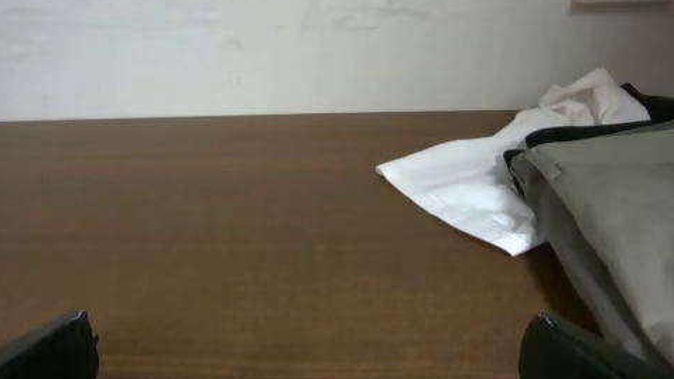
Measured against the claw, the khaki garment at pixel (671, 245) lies right.
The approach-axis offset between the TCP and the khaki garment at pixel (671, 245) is 17.6cm.
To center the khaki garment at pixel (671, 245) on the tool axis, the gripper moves 23.4cm to the right and 9.8cm down.
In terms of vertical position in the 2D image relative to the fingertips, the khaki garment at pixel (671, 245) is further up.
